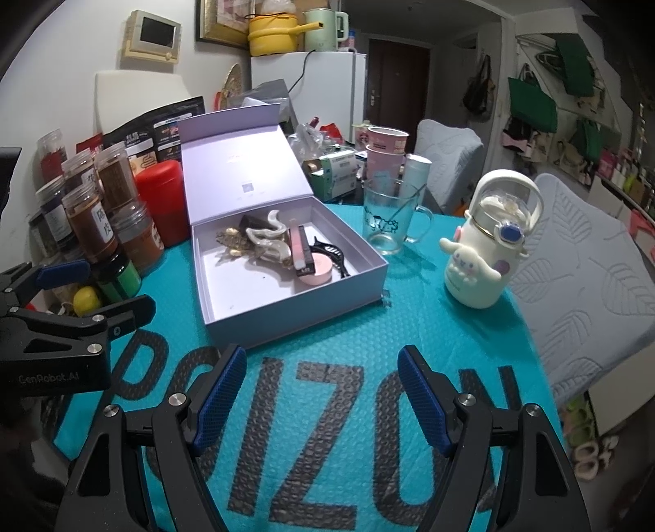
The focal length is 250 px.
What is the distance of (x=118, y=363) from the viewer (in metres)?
0.236

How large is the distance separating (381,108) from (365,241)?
381.4 centimetres

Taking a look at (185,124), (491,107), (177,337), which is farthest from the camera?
(491,107)

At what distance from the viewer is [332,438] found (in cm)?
20.1

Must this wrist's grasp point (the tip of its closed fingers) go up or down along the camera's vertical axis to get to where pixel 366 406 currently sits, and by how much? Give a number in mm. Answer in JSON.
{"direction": "down", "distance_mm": 89}

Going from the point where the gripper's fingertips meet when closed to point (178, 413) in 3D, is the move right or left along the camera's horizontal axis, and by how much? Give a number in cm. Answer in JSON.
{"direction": "left", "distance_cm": 4.8}

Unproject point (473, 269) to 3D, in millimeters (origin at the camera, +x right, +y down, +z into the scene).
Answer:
(182, -13, 264)

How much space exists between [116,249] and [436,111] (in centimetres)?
374.0

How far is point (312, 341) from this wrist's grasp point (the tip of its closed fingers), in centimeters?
15.9

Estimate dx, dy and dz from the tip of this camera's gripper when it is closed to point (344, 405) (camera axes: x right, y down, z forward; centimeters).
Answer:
(2.1, 8.8, 9.7)

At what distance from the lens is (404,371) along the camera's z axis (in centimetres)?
10.6

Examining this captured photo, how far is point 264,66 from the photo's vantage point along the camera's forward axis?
0.794 m

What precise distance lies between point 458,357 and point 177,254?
1.553 feet

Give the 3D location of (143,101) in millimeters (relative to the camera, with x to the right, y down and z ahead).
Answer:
(-447, -445, 390)

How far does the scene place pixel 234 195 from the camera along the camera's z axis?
40.1 centimetres

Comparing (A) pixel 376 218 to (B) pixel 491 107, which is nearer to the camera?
(A) pixel 376 218

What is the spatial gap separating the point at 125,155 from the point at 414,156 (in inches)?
21.86

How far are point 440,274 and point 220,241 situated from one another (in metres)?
0.352

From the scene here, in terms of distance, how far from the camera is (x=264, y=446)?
192 millimetres

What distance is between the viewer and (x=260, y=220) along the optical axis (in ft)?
1.311

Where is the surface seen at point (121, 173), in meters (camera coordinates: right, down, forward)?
(-0.313, -0.166, 0.275)

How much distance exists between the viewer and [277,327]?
27.3 cm

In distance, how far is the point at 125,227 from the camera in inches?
12.01

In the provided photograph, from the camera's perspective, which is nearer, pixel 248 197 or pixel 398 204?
pixel 398 204

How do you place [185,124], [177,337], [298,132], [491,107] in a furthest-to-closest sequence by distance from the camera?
[491,107] → [298,132] → [185,124] → [177,337]

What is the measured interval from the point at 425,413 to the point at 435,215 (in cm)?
52.0

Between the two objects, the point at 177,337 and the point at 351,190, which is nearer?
the point at 177,337
